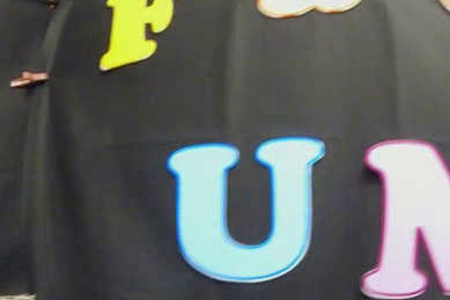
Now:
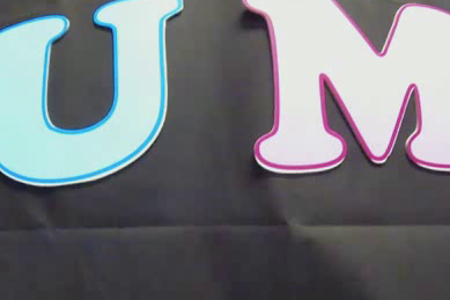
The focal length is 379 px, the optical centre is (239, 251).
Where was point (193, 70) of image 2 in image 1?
[329, 211]
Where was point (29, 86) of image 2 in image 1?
[211, 204]
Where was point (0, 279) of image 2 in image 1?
out of view
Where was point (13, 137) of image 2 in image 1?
[200, 242]
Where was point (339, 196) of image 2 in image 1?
out of view
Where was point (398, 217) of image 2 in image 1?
out of view
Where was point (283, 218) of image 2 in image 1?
out of view
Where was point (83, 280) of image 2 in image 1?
out of view
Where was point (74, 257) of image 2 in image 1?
out of view
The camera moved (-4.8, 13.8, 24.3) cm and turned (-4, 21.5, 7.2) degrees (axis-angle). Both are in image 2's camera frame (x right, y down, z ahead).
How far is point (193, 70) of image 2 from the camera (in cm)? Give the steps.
In image 1: (329, 211)
Lens distortion: too large to triangulate
Estimated depth ≈ 44.5 cm
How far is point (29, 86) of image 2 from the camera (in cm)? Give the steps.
In image 1: (211, 204)
Lens distortion: too large to triangulate
Estimated depth ≈ 43.9 cm
